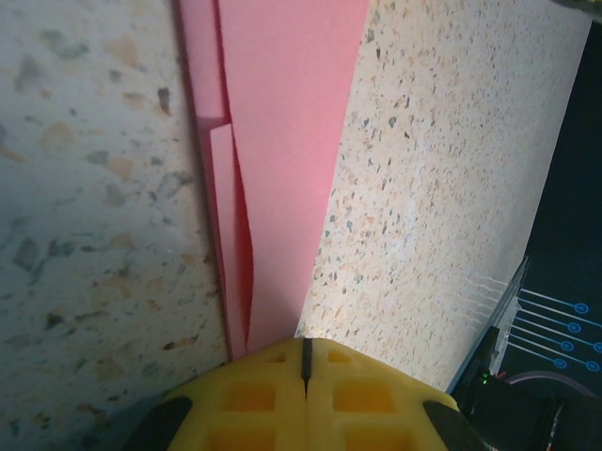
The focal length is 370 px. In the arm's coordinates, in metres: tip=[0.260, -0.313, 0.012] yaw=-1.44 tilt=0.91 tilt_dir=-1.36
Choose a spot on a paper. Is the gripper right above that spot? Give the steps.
Paper: at (283, 55)
Going straight down, the gripper lands at: (292, 351)
Offset right in the picture ≈ -0.004 m
Offset up in the picture ≈ 0.070 m
Picture right, in the arm's axes = (cos(yaw), sin(yaw)) = (cos(-1.44), sin(-1.44)) = (0.130, -0.991)
Picture up, in the arm's axes = (-sin(yaw), cos(yaw)) = (0.991, 0.130)
Move = offset right × picture right + offset up × picture up = -0.004 × (0.130, -0.991) + 0.070 × (0.991, 0.130) = (0.069, 0.013) m
New position = tip + move = (0.260, -0.313) + (0.069, 0.013) = (0.329, -0.300) m
Distance to move = √(0.069² + 0.013²) = 0.070 m
Lined up (within 0.02 m)? 0.070 ≥ 0.02, so no
